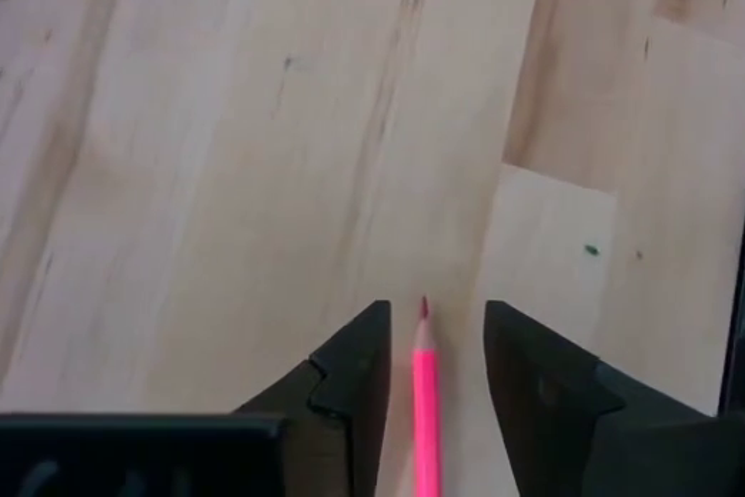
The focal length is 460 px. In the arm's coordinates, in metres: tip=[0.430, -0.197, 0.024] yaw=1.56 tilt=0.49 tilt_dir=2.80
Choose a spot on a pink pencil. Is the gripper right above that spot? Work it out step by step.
Pink pencil: pixel (424, 412)
Going straight down, the gripper lands at: (418, 318)
Error right in the picture: about 0.001 m
Error up in the picture: about -0.027 m
Picture right, in the arm's axes = (cos(yaw), sin(yaw)) = (cos(1.56), sin(1.56)) = (0.011, 1.000)
Picture up, in the arm's axes = (-sin(yaw), cos(yaw)) = (-1.000, 0.011)
Move = error right * picture right + error up * picture up = 0.001 * (0.011, 1.000) + (-0.027) * (-1.000, 0.011) = (0.027, 0.001) m
New position = tip + move = (0.430, -0.197) + (0.027, 0.001) = (0.457, -0.196) m
Length of the move = sqrt(0.027^2 + 0.001^2) = 0.027 m
Lined up (within 0.02 m)? 0.027 >= 0.02, so no
